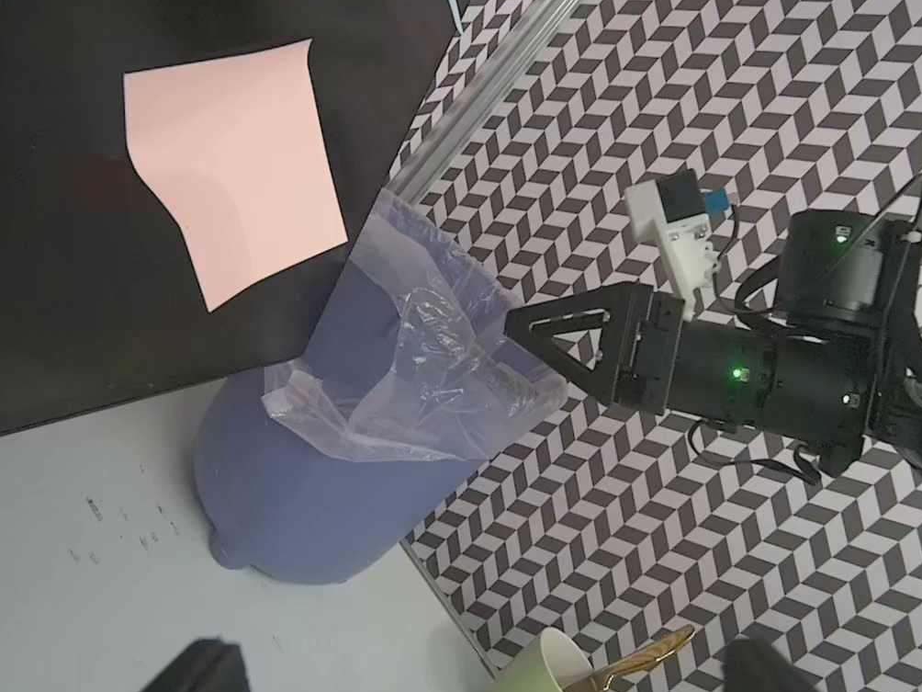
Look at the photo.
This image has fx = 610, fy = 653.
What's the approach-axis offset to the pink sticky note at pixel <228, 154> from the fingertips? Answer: Around 15.2 cm to go.
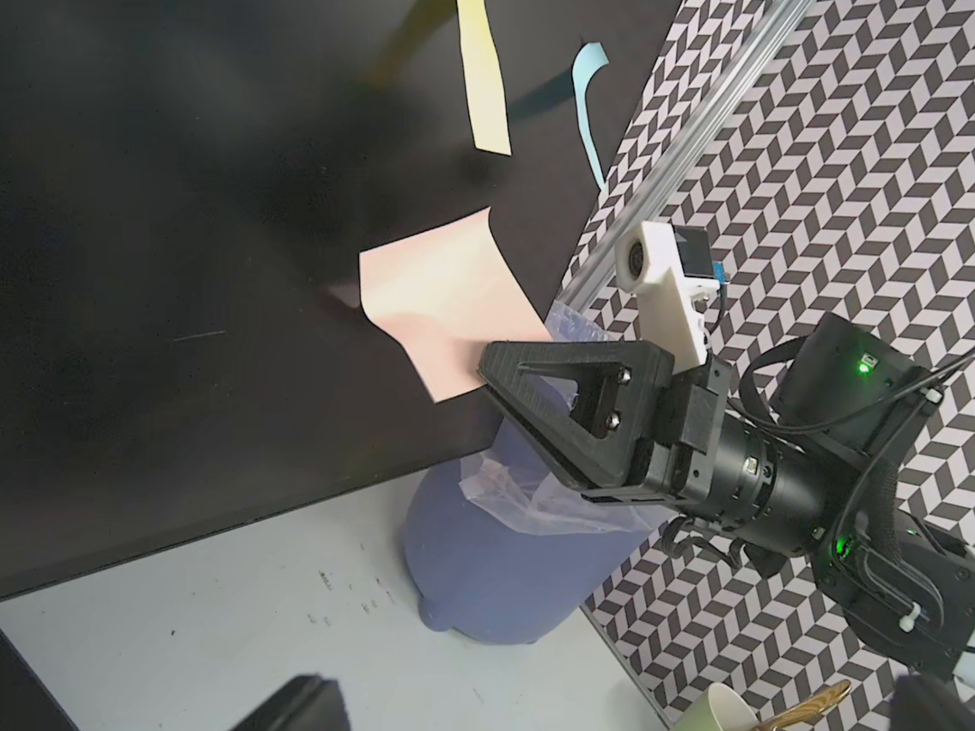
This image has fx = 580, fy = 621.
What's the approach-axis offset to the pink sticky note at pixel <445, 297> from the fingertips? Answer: Around 19.4 cm to go.
